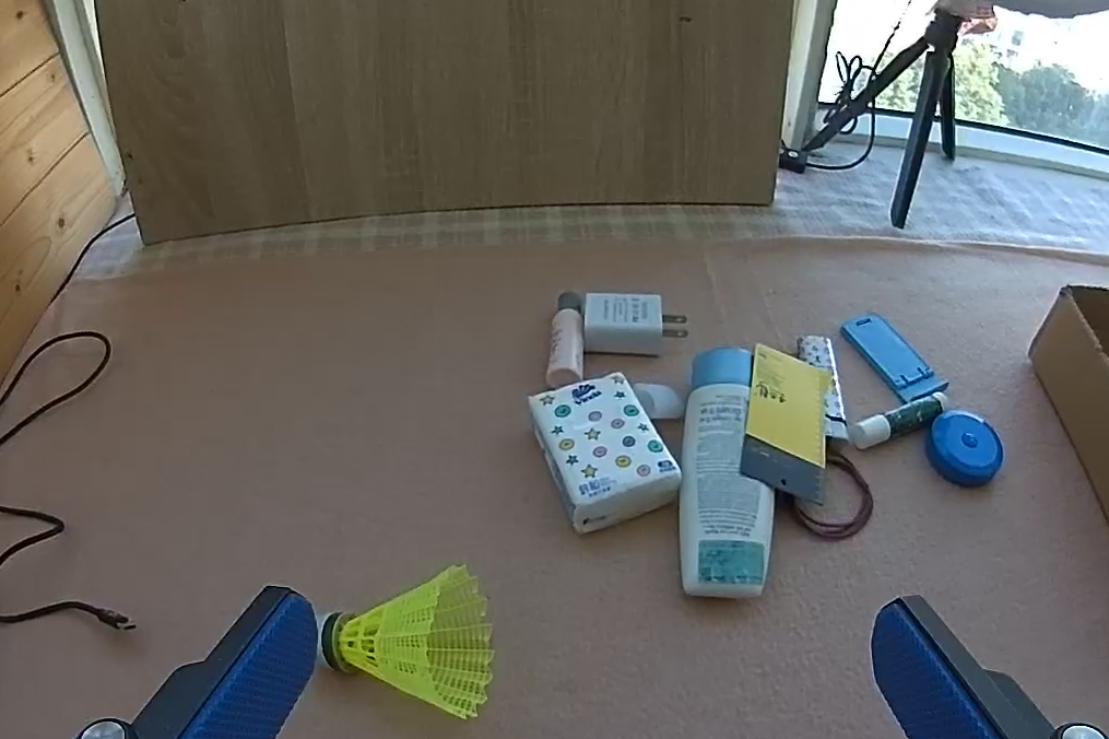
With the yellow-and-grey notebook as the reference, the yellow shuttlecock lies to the left in the picture.
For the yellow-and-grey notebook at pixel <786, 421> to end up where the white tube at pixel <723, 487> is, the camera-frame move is 3.9 centimeters to the left, 3.0 centimeters down and 3.1 centimeters back.
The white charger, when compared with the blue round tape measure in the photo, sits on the left.
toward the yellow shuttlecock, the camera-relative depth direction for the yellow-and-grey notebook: closer
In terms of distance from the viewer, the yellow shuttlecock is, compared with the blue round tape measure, closer.
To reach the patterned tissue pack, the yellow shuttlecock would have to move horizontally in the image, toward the right.
